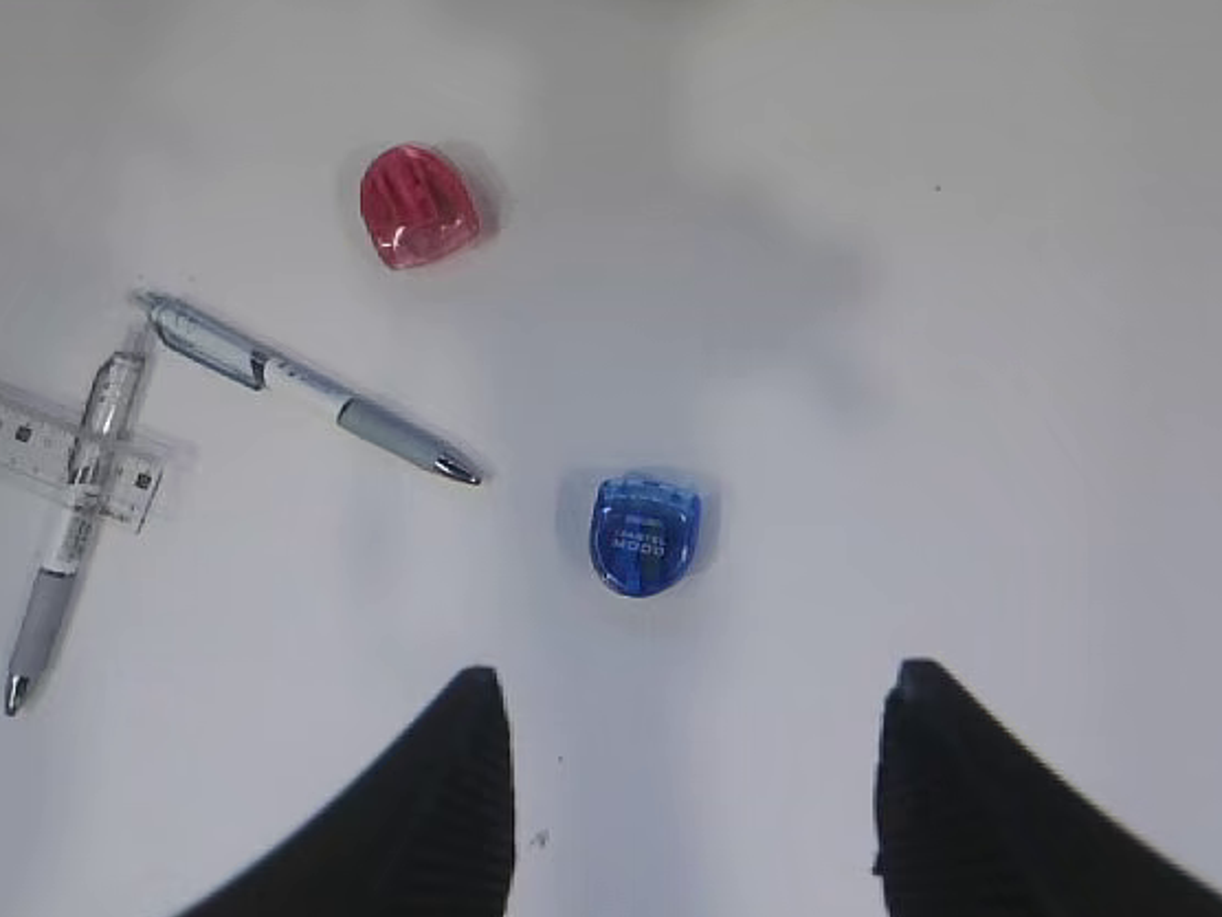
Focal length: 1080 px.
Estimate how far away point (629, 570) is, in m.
0.37
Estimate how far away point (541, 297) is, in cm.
39.8
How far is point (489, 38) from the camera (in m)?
0.41
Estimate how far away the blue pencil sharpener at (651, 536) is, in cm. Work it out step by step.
Real span ~ 3.8 cm
Opposite edges: (590, 528), (699, 543)
Span in pixels = sqrt((699 - 590)**2 + (543 - 528)**2) = 110 px
Distance = focal length * real span / span in pixels = 1080 * 3.8 / 110 = 37.3 cm
